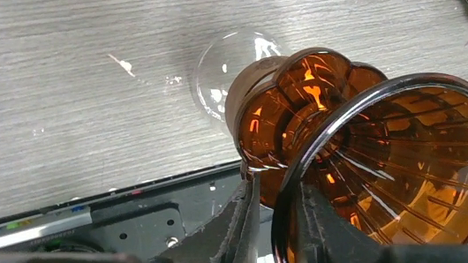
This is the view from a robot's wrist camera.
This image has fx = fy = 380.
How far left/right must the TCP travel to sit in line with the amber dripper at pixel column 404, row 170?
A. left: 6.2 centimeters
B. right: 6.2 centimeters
B

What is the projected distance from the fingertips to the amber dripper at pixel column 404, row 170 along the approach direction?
2.9 centimeters

